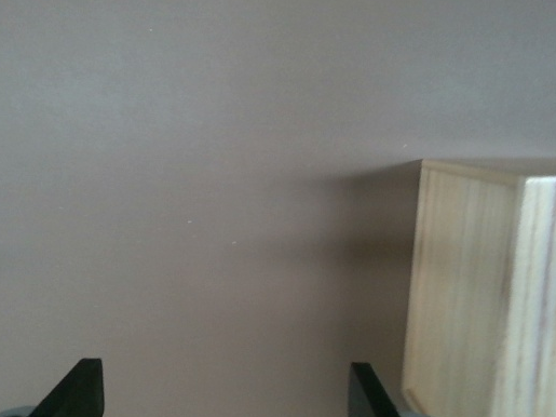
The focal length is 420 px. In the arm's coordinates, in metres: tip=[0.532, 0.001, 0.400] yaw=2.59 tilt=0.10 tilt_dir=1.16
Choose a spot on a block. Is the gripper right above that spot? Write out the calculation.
Block: pixel (500, 363)
Going straight down, the gripper lands at: (240, 218)
Error right in the image ≈ 0.241 m
Error up in the image ≈ -0.109 m
Image right, in the arm's axes = (cos(yaw), sin(yaw)) = (cos(2.59), sin(2.59)) = (-0.852, 0.524)
Image up, in the arm's axes = (-sin(yaw), cos(yaw)) = (-0.524, -0.852)
Move = error right × image right + error up × image up = 0.241 × (-0.852, 0.524) + (-0.109) × (-0.524, -0.852) = (-0.148, 0.219) m
New position = tip + move = (0.532, 0.001) + (-0.148, 0.219) = (0.384, 0.220) m
Distance to move = √((-0.148)² + 0.219²) = 0.264 m
Lined up (within 0.02 m)? 0.264 ≥ 0.02, so no
